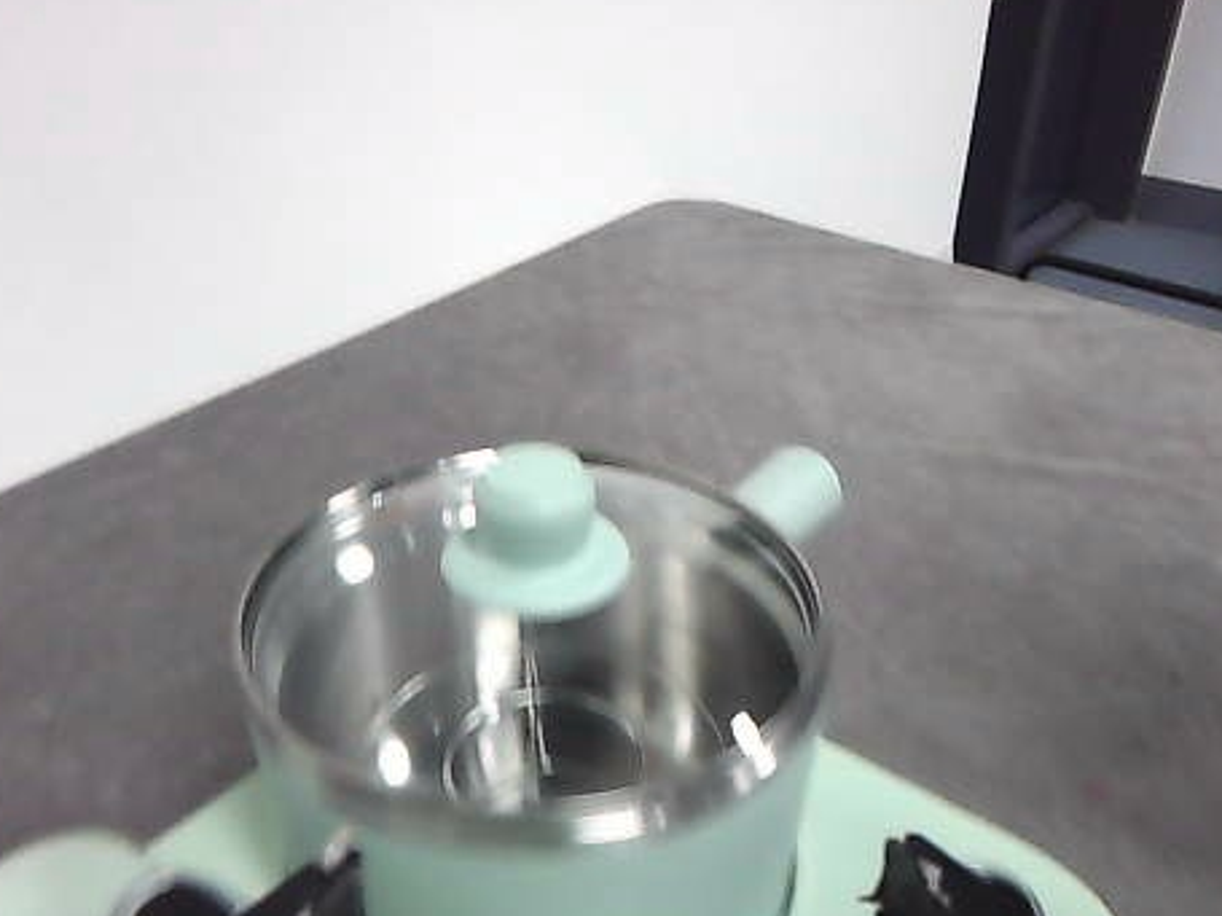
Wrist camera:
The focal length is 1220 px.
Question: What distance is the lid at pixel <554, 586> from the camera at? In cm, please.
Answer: 30.8 cm.

